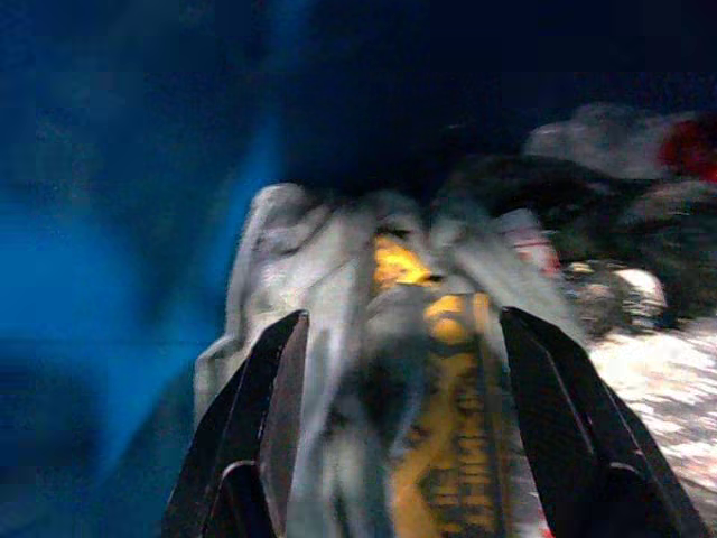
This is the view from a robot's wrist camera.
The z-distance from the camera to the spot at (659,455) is 6.8 centimeters.
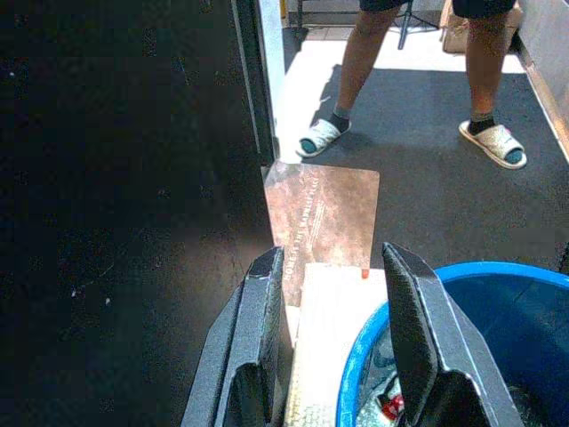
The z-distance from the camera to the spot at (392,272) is 9.9 centimeters.
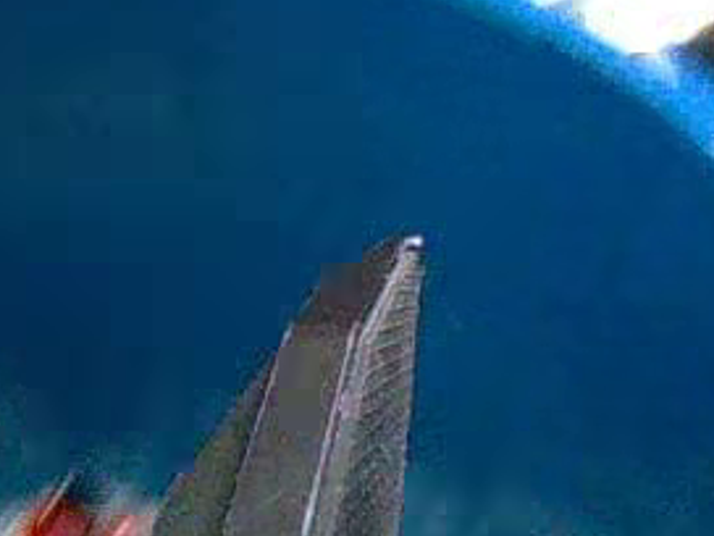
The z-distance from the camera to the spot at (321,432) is 8.2 centimeters.
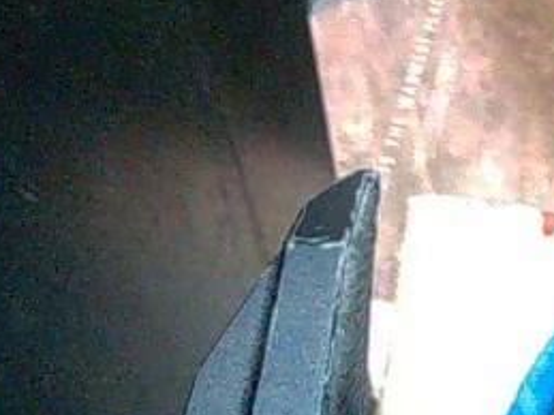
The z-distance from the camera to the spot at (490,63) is 106.4 centimeters.
